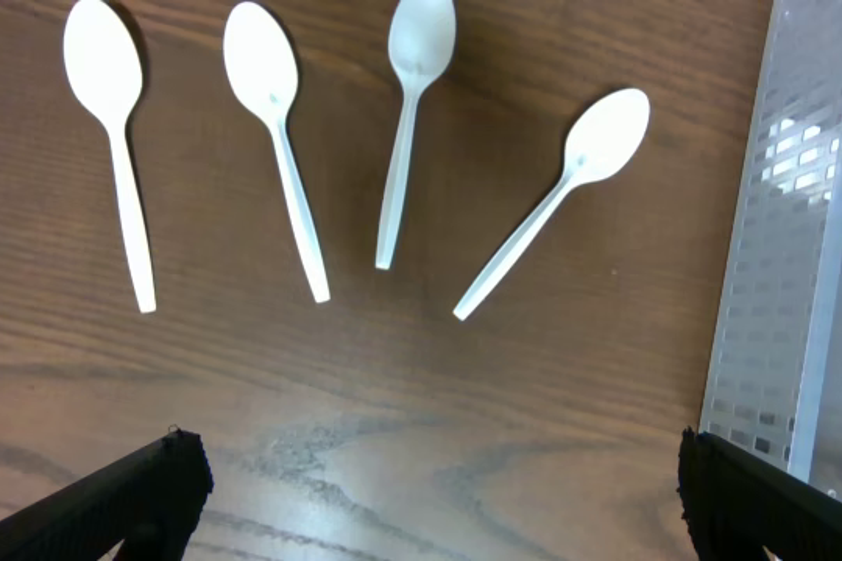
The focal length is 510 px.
the spoon near (608, 130) left/right of gripper - Right.
hand lateral shift for the white plastic utensil near (421, 36) - 0.01 m to the left.
fingertip plane to the spoon near (608, 130) - 0.24 m.
the white plastic utensil near (421, 36) forward separation from the fingertips along the tool axis - 0.25 m.
